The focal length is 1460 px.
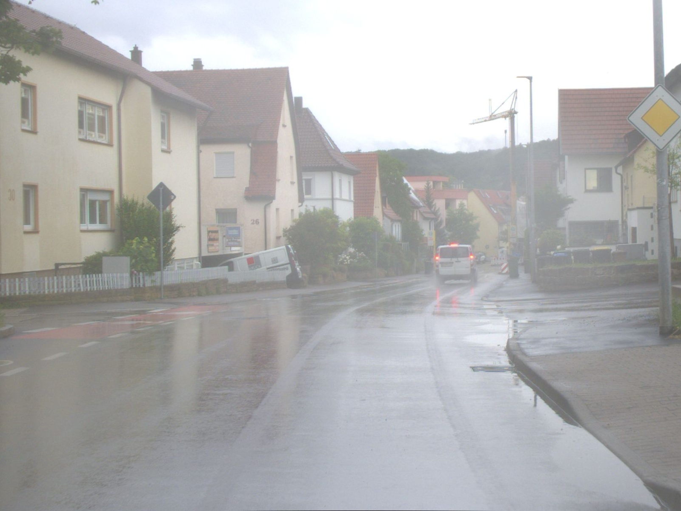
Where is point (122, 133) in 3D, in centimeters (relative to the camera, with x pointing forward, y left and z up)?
(4896, 729, 406)

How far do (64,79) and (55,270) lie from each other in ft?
18.3

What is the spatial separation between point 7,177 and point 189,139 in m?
15.5

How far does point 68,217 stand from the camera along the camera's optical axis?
42953 millimetres

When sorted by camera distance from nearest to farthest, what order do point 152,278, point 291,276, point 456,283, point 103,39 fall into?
point 152,278
point 103,39
point 291,276
point 456,283

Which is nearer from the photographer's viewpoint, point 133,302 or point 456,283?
point 133,302

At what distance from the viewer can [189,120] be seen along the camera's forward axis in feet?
176

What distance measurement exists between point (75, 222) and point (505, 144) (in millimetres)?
27304

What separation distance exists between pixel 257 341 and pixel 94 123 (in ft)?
87.7

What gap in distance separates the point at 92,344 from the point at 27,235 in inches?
818

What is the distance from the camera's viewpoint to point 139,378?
50.4 meters

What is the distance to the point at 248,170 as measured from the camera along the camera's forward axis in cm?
7048

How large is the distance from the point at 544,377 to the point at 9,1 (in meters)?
7.14

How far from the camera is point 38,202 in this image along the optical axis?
135 feet

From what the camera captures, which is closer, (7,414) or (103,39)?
(7,414)

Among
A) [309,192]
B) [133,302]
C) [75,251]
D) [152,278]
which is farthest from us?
[309,192]

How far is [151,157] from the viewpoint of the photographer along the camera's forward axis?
50388 mm

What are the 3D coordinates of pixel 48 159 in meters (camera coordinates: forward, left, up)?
(41.19, 8.23, 2.67)

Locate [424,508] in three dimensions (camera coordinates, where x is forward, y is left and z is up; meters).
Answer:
(8.27, -0.47, -1.42)

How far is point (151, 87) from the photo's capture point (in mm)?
50300

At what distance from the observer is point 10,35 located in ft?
60.9

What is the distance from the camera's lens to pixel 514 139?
1809 centimetres

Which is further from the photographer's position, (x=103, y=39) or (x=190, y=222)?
(x=103, y=39)
